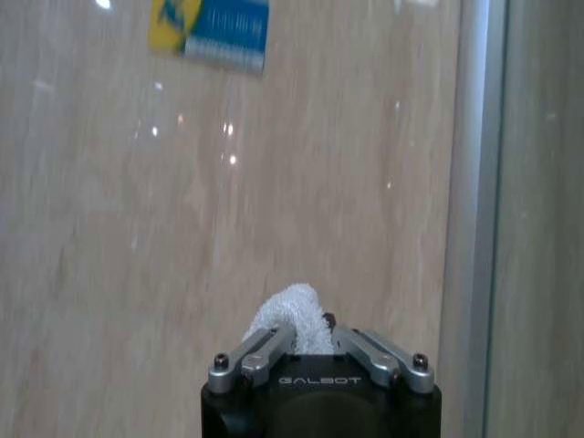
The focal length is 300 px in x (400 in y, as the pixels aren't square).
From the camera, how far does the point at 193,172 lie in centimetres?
29.4

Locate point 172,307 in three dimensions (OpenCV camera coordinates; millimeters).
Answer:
(-120, 60, 284)

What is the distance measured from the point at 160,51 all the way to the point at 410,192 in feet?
0.926

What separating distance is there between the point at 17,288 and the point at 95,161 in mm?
109

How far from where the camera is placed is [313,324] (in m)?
0.164

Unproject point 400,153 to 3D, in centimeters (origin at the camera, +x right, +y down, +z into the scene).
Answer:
(11.2, -5.8, 32.2)

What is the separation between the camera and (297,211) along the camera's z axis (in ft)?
1.000

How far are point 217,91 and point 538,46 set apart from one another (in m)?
0.331

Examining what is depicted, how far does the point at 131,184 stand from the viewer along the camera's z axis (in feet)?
0.940

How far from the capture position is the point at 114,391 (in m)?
0.273

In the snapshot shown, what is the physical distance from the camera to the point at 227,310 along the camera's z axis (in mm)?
290

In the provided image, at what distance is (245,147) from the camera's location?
0.990ft

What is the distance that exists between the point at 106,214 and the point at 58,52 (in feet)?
0.422

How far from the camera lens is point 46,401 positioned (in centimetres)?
26.6

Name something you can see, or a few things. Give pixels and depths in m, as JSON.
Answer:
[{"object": "towel", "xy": [294, 315], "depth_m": 0.166}]
